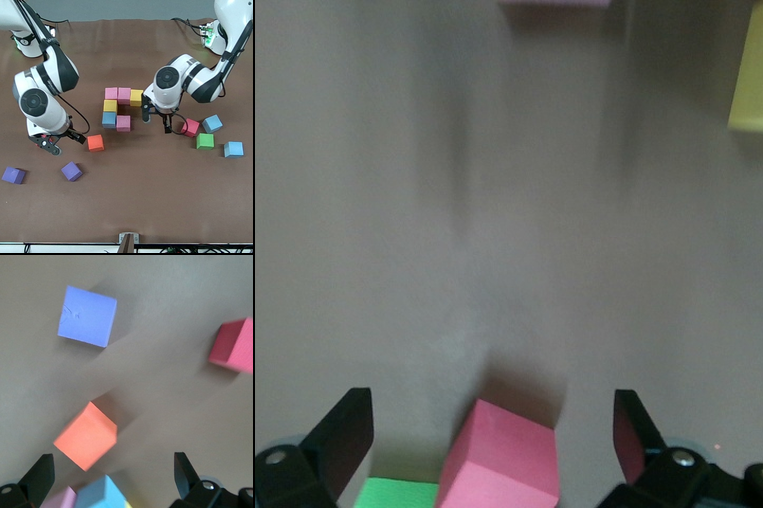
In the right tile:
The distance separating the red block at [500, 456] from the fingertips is 89 mm.
